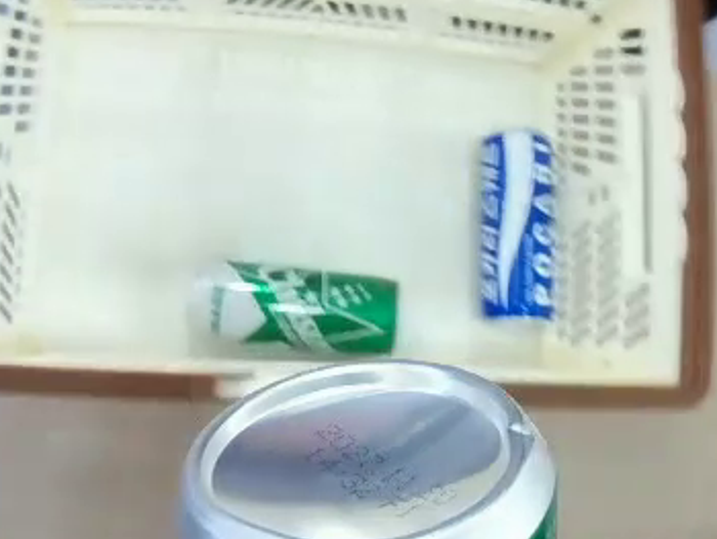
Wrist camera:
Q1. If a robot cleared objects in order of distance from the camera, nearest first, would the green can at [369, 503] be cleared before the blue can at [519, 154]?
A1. yes

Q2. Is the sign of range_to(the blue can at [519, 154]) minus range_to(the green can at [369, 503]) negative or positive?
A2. positive

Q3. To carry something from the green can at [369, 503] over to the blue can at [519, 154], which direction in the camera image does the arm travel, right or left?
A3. right

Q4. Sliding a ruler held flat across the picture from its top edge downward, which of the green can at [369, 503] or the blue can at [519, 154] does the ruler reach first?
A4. the blue can

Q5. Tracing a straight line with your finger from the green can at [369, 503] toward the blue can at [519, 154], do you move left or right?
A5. right

